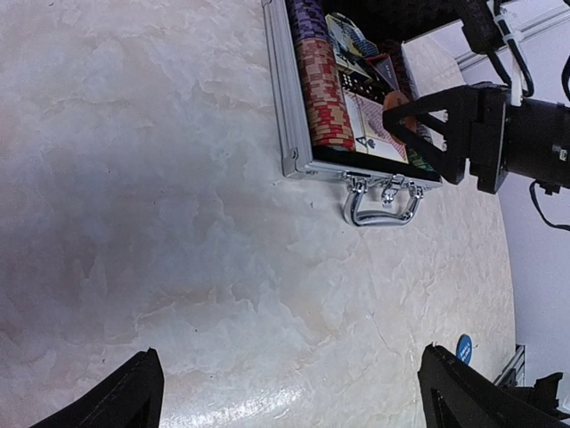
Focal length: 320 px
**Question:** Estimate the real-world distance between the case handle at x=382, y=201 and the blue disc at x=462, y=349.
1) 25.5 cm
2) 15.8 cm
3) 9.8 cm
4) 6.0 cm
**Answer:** 1

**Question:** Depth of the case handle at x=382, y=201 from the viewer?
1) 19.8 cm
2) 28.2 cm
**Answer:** 2

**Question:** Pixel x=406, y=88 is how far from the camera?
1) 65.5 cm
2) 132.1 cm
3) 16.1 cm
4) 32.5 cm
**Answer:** 4

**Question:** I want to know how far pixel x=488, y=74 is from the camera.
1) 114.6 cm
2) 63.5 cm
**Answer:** 2

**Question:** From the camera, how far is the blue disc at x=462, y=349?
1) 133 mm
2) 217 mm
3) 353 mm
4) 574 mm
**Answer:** 3

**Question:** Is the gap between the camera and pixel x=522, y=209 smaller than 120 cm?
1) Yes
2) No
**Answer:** 1

